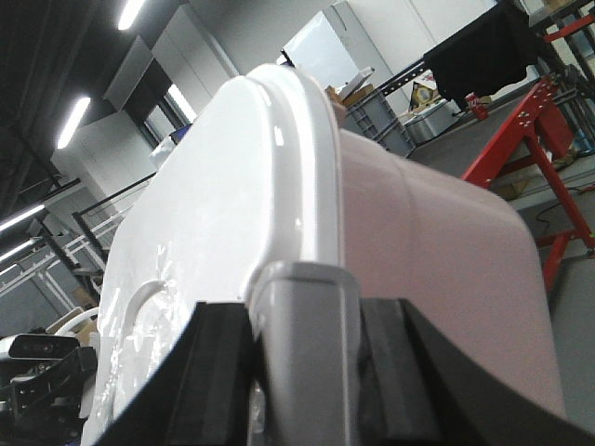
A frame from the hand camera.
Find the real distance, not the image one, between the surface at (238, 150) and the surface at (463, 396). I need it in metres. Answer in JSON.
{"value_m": 0.135}
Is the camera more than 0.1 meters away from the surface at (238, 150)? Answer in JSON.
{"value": true}
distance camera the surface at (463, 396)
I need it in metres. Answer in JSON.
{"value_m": 0.074}
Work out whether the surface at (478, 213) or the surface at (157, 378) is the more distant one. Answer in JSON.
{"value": "surface at (478, 213)"}
